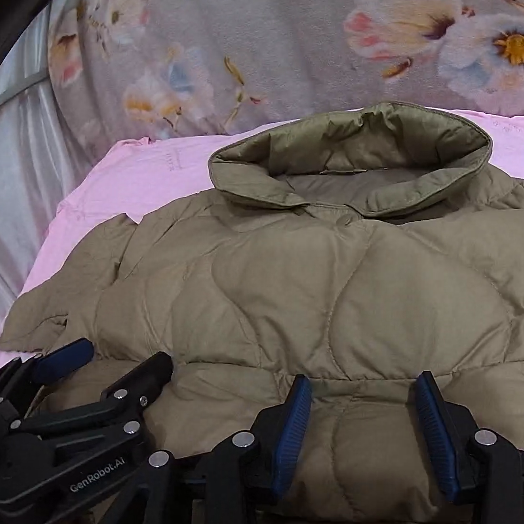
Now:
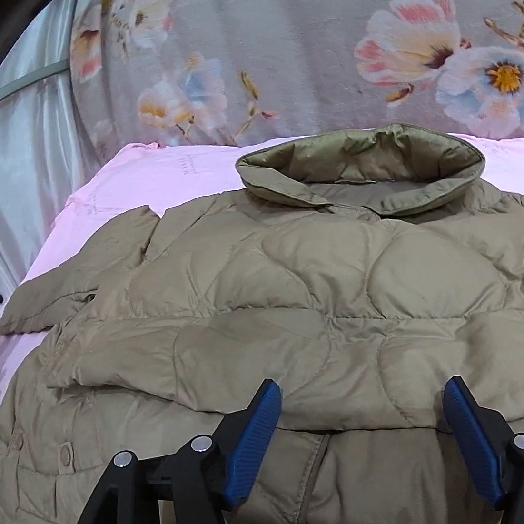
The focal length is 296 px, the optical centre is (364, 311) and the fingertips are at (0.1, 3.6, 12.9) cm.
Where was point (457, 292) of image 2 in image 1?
[445, 337]
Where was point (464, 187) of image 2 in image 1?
[465, 179]
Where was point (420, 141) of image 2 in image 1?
[413, 121]
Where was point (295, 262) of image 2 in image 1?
[241, 298]
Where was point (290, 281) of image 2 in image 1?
[235, 325]
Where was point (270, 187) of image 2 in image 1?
[234, 190]
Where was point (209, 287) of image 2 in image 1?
[165, 323]
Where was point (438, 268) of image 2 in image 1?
[421, 301]
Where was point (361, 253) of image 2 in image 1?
[324, 280]
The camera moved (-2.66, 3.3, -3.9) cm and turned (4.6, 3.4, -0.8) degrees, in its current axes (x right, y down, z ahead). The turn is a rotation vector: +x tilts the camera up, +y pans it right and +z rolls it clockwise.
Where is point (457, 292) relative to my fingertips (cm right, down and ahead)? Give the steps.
Match in image 1: (445, 337)
Lens distortion: small
Without the rotation = (445, 337) rotated by (-4.6, -3.4, 0.8) degrees = (427, 362)
Parallax in y = 362 - 292 = 70 px
Pixels from centre = 362 - 311 = 51 px
Depth = (focal length × move down - pixels from centre × move ahead) / parallax = (296 × 3.3 - 51 × (-3.9)) / 70 = (976.8 - (-198.9)) / 70 = 1175.7 / 70 = 16.8 cm
Right of the camera ≈ 5.5 cm
Down from the camera ≈ -1.2 cm
From the fingertips = (right, down, depth) - fingertips = (5.5, -1.2, 16.8) - (0.1, 3.6, 12.9) = (5.4, -4.8, 3.9) cm
Would closing now pinch that exact spot? no
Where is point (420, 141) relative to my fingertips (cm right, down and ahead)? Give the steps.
Match in image 1: (413, 121)
Lens distortion: too large to triangulate
Estimated depth ≈ 25.4 cm
Right of the camera ≈ 5.6 cm
Down from the camera ≈ -16.9 cm
From the fingertips = (right, down, depth) - fingertips = (5.6, -16.9, 25.4) - (0.1, 3.6, 12.9) = (5.5, -20.5, 12.5) cm
Would closing now pinch that exact spot? no
